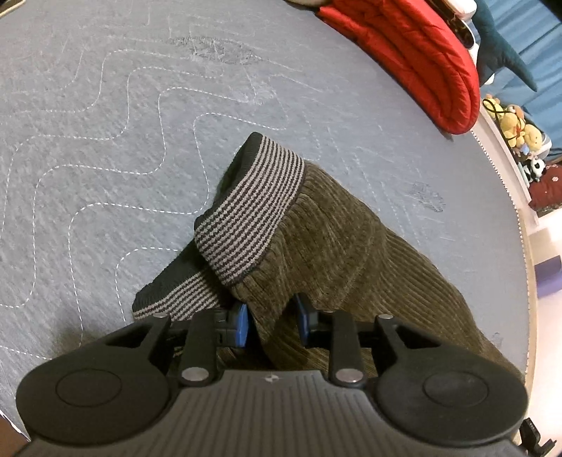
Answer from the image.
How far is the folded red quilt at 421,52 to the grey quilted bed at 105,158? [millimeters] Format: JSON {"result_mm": 790}
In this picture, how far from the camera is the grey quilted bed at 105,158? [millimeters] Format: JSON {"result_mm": 193}
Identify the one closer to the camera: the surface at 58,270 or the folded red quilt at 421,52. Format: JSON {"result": "surface at 58,270"}
